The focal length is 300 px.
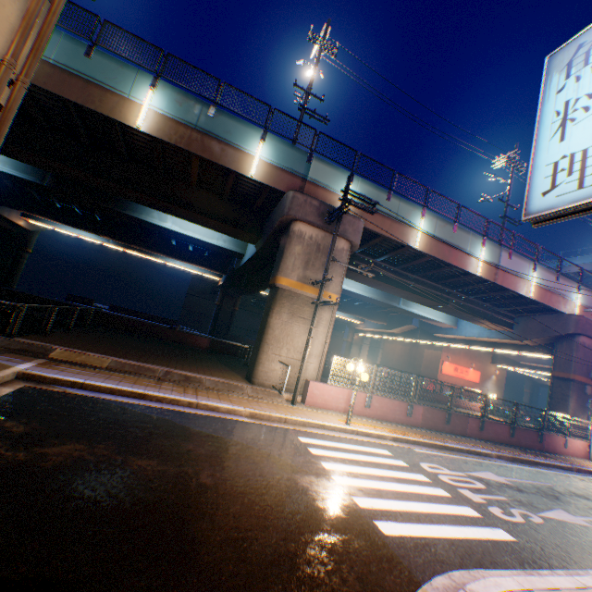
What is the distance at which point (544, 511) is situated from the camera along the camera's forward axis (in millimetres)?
7789

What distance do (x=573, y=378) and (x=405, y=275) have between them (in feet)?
44.2

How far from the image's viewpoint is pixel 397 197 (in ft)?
55.5

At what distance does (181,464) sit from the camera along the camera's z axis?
17.4 ft

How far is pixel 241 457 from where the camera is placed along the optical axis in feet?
20.5

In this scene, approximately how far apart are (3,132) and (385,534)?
35.5ft

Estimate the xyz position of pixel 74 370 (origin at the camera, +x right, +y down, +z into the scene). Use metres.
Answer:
(-6.43, 2.16, 8.59)

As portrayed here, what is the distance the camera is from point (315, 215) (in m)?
14.2

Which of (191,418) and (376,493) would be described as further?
(191,418)

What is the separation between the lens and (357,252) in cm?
1948

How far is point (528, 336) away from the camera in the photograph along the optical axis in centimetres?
2322

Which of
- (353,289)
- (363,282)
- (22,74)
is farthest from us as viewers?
(353,289)

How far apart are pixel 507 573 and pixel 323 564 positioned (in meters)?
3.17

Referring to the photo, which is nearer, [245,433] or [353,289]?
[245,433]

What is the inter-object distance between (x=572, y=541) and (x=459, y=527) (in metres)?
3.02

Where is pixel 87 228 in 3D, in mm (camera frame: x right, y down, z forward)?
(-20359, -6636, 28891)

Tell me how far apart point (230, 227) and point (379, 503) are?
15.0 metres

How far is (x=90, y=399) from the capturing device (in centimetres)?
728

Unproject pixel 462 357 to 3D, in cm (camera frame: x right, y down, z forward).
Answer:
(2244, 827, 3978)

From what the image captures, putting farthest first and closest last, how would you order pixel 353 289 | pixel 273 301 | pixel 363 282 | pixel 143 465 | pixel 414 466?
pixel 353 289, pixel 363 282, pixel 273 301, pixel 414 466, pixel 143 465

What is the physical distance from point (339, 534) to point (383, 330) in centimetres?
3879

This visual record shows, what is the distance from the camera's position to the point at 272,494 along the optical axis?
5102 millimetres

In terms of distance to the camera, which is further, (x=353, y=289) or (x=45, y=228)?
(x=45, y=228)
